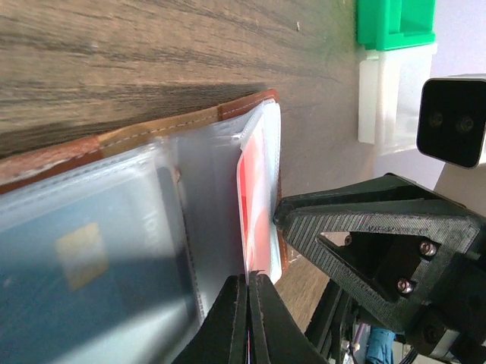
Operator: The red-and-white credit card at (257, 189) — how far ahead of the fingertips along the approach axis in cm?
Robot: 2.6cm
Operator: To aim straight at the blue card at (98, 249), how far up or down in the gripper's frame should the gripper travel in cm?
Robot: up: 2.9cm
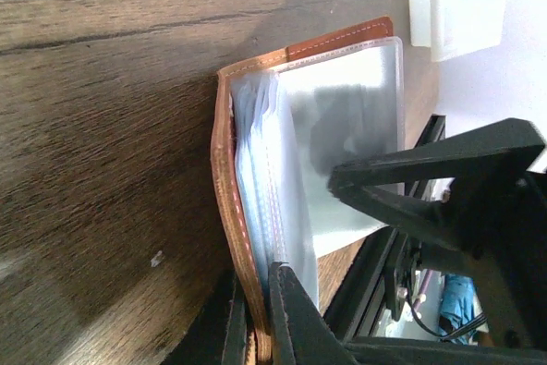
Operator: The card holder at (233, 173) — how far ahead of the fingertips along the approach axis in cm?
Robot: 0.6cm
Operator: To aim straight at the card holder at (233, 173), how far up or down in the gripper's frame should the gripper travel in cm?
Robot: up: 3.1cm
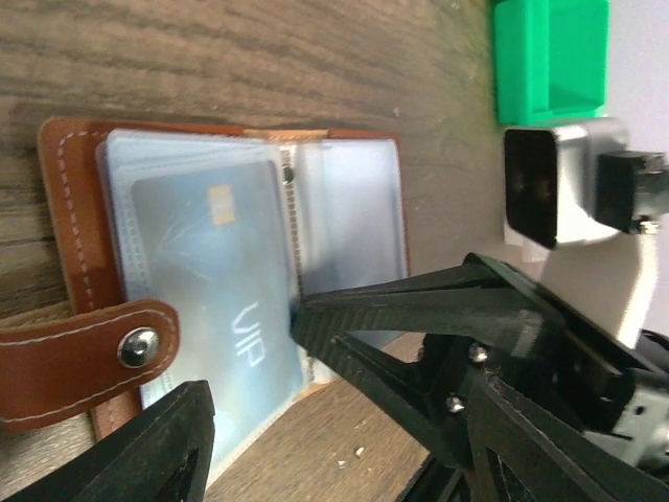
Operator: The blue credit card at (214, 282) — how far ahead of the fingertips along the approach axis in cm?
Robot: 3.1cm
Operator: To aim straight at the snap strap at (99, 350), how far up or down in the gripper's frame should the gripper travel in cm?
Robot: up: 1.8cm
